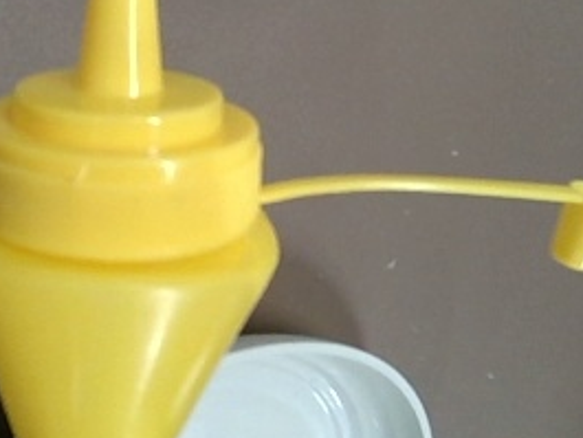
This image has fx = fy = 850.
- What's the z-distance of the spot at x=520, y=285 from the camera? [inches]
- 13.7 in.
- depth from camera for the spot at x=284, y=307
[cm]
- 26.7 cm.
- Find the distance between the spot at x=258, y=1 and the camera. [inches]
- 8.3 in.
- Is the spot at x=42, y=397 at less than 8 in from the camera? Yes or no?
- Yes.
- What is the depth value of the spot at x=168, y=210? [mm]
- 99 mm.
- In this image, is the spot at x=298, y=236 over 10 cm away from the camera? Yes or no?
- Yes.
